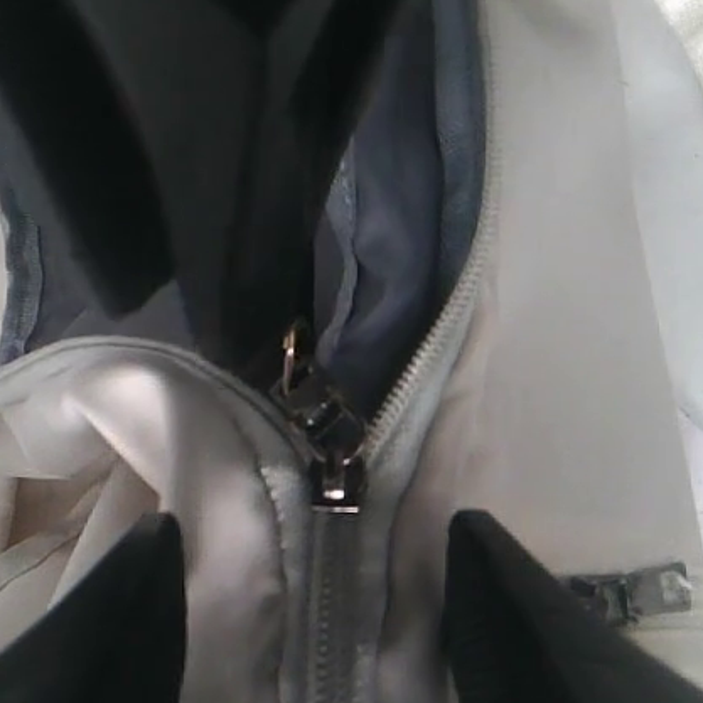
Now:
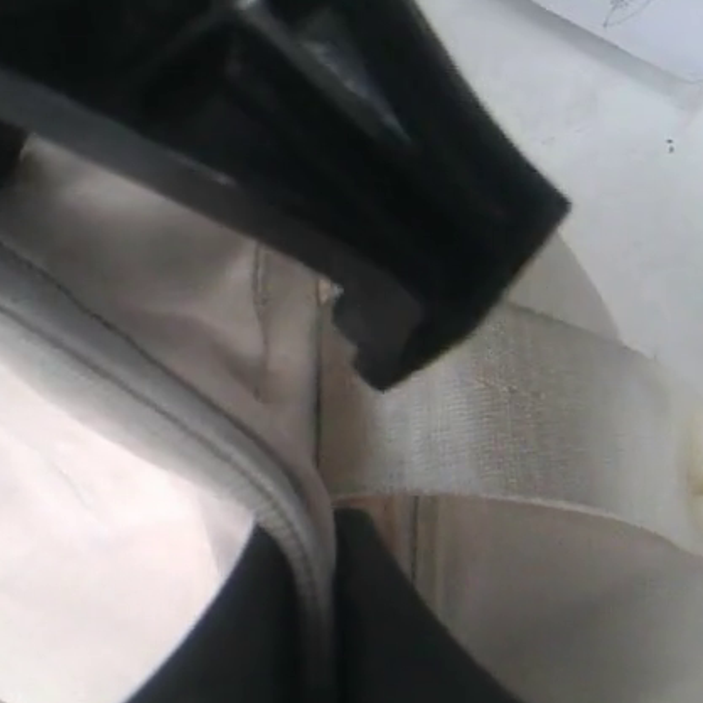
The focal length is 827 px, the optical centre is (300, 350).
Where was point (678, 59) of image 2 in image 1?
out of view
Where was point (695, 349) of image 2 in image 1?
out of view
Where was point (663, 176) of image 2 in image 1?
out of view
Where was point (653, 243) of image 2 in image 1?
out of view
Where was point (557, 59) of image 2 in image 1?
out of view
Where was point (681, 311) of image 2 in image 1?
out of view
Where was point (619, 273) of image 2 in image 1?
out of view
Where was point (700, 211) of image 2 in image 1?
out of view
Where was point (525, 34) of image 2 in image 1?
out of view
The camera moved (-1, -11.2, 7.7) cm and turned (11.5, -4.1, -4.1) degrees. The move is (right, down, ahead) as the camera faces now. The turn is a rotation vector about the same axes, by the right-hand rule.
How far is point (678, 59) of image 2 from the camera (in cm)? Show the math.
In image 1: out of view, so can't triangulate
Estimated depth ≈ 32.3 cm
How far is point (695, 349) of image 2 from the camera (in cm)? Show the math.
In image 1: out of view, so can't triangulate
Estimated depth ≈ 27.4 cm
